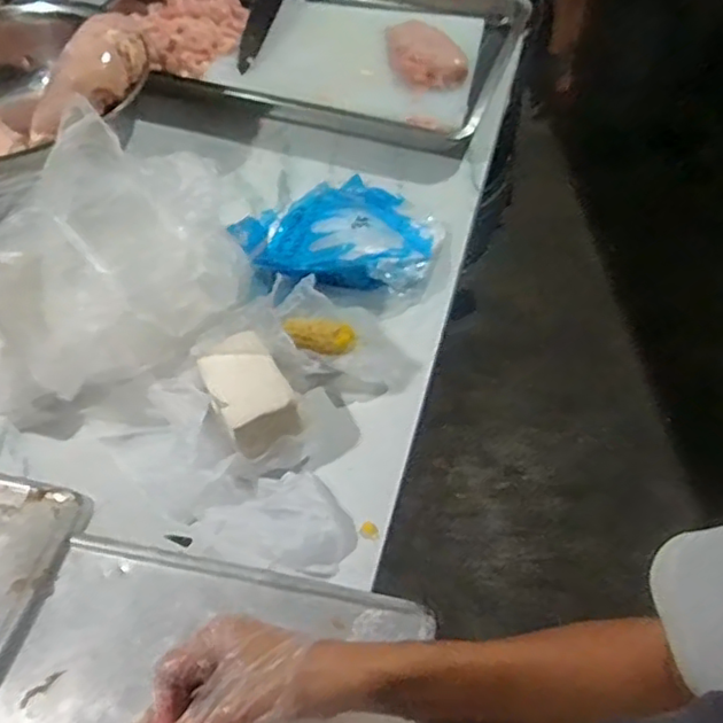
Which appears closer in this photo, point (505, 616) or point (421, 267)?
point (421, 267)

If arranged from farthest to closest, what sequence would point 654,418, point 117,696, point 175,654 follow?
1. point 654,418
2. point 117,696
3. point 175,654

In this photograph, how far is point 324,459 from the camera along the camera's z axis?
23.46 inches

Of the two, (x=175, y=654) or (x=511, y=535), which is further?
(x=511, y=535)

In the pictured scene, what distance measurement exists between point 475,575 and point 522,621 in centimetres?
11.3

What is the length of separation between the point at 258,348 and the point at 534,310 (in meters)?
1.305

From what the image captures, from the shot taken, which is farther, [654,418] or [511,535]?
[654,418]

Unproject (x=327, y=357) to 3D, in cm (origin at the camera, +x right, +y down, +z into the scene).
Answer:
(-3.2, -0.4, 64.7)

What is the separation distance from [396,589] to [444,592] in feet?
0.298

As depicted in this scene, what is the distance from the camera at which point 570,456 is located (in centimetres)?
143.1

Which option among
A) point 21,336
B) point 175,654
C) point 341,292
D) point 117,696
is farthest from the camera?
point 341,292

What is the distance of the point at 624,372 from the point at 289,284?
1252mm

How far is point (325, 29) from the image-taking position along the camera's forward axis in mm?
1038

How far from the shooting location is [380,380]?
0.651m

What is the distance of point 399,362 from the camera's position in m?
0.665

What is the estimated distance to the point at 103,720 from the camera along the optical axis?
469mm

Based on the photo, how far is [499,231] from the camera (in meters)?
1.789

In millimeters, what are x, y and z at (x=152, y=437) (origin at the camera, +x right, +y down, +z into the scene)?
(-181, 66, 592)

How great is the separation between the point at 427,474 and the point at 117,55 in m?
0.889

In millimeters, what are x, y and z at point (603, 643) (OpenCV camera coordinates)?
(144, 168, 408)

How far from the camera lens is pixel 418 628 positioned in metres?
0.498

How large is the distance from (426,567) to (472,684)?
90.4 centimetres

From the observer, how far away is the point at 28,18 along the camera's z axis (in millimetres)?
816
